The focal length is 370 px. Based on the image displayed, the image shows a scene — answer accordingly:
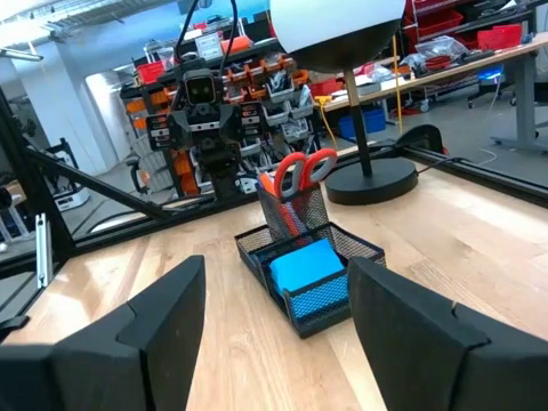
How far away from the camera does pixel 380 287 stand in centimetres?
8.8

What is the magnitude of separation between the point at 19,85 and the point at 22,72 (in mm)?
170

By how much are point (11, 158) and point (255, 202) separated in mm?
466

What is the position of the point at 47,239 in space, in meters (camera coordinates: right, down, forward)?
(-0.435, 0.065, 0.677)

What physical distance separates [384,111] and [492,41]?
1257mm

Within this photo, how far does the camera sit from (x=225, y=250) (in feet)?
1.90

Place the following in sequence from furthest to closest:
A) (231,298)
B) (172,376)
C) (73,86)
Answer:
(73,86) > (231,298) > (172,376)

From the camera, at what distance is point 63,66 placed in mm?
4843

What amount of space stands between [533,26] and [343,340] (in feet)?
10.32

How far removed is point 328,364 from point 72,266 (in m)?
0.56

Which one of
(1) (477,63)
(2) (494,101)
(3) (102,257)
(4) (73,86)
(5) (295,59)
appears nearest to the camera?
(5) (295,59)

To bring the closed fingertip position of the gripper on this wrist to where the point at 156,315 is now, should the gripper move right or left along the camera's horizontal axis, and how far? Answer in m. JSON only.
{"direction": "left", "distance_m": 0.022}

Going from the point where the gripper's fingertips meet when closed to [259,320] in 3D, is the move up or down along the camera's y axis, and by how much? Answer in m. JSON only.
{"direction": "down", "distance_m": 0.102}

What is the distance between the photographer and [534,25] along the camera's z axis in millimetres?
2670

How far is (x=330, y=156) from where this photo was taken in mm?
410

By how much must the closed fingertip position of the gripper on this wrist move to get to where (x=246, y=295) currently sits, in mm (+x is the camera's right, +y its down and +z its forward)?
(-35, 88, 338)

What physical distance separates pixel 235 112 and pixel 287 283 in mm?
310

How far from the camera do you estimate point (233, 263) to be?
53.2 centimetres

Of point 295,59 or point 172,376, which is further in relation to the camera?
point 295,59

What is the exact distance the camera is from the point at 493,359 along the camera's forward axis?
0.187 ft

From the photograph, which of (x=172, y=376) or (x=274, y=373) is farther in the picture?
(x=274, y=373)

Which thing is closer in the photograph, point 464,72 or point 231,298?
point 231,298

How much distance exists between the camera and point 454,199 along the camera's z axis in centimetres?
54.4

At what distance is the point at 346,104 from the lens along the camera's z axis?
228.7 cm

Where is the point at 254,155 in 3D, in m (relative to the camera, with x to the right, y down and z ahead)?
(-0.131, -0.313, 2.363)

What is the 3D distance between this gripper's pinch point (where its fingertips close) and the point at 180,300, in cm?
3.8

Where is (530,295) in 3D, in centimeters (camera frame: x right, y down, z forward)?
(22.0, 7.8, 34.2)
